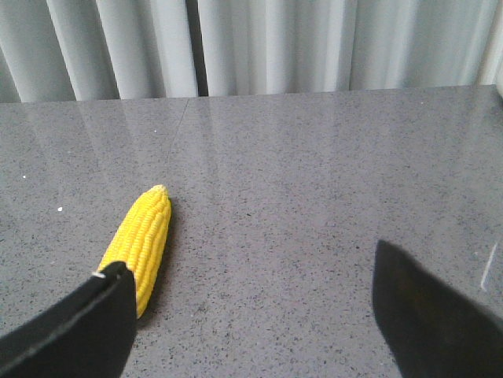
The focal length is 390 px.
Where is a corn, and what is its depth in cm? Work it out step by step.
Position in the image: (138, 242)
Opposite edges: (114, 237), (161, 255)
Apparent span = √((161 - 114)² + (255 - 237)²) = 50 px
Real span ≈ 4.7 cm
Depth = focal length × real span / apparent span = 390 × 4.7 / 50 = 36.7 cm
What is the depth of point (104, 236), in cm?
42.9
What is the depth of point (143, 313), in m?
0.345
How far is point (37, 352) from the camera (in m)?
0.070
